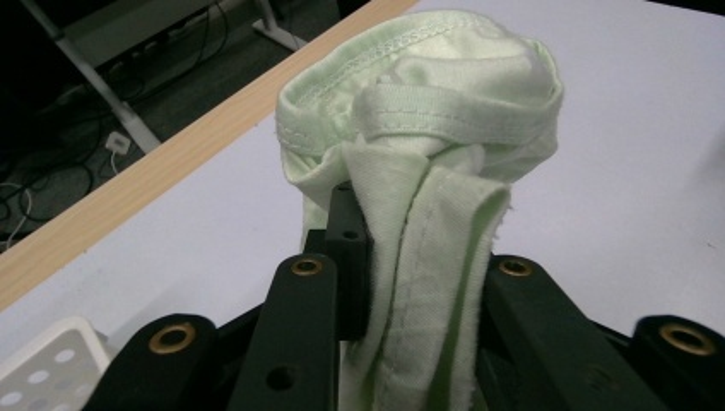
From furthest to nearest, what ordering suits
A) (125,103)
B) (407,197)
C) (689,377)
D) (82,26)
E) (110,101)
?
(125,103) > (110,101) > (82,26) > (407,197) > (689,377)

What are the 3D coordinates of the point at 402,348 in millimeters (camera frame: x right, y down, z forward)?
(8, 29, 76)

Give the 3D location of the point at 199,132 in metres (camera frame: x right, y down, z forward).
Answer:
(-0.193, -0.086, 0.437)

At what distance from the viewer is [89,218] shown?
38.1cm

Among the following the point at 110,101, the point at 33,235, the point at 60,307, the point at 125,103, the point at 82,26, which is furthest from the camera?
the point at 125,103

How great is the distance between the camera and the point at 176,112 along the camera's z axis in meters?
1.536

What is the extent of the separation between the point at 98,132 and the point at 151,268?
1581mm

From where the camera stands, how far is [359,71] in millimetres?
110

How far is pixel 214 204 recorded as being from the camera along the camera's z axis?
342 millimetres

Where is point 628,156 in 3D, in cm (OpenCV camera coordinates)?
(21.7, -4.0, 30.1)

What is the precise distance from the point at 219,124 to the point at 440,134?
0.404 meters

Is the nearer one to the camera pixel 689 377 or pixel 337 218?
pixel 689 377

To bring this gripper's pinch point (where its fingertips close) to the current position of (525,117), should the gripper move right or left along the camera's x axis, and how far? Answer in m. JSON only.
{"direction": "right", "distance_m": 0.032}

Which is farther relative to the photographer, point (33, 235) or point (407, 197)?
point (33, 235)

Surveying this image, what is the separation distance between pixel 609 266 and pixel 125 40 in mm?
1687

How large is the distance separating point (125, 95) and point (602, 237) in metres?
1.932

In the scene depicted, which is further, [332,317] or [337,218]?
[337,218]

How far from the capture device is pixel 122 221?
1.206 ft

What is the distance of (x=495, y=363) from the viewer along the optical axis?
2.78 inches

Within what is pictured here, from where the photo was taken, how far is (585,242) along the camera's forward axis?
26.4cm

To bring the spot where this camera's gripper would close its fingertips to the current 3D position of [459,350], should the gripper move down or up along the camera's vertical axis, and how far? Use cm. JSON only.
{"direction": "down", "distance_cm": 2.1}

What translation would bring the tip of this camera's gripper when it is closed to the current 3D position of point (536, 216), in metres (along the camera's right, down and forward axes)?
(0.122, 0.001, 0.168)

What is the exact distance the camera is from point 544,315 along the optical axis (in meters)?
0.062

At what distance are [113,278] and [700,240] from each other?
17.63 inches

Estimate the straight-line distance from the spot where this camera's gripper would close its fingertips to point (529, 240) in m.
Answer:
0.194

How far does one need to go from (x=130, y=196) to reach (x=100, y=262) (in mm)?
91

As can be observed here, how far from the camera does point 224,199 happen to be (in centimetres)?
34.4
